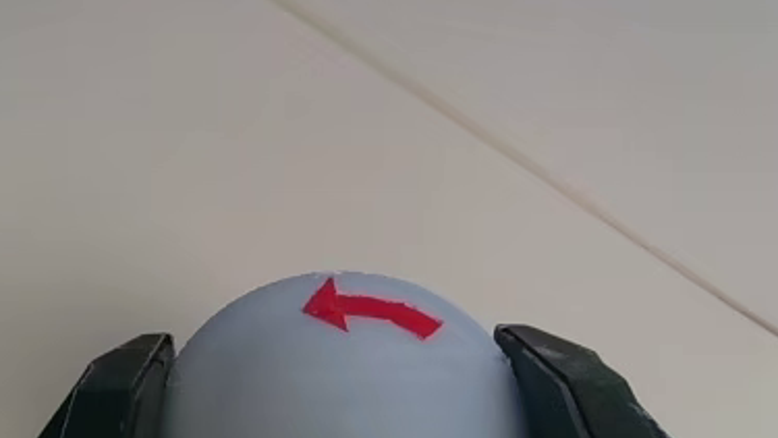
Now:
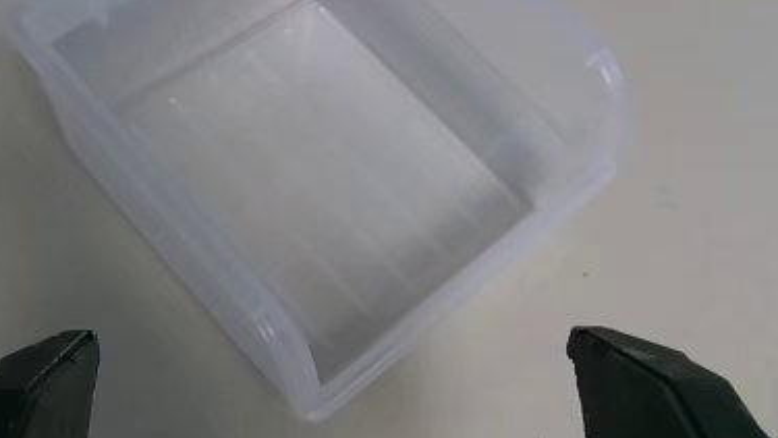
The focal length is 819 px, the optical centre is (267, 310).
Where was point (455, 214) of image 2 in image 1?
out of view
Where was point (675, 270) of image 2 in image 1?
out of view
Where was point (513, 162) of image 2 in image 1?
out of view
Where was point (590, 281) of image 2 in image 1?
out of view
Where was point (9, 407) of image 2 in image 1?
on the gripper
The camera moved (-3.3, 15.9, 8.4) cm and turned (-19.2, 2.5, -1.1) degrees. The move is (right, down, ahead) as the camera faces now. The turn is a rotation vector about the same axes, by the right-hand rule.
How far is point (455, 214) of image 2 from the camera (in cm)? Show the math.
In image 1: out of view, so can't triangulate
Estimated depth ≈ 20.3 cm
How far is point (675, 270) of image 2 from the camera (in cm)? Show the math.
In image 1: out of view, so can't triangulate
Estimated depth ≈ 20.4 cm
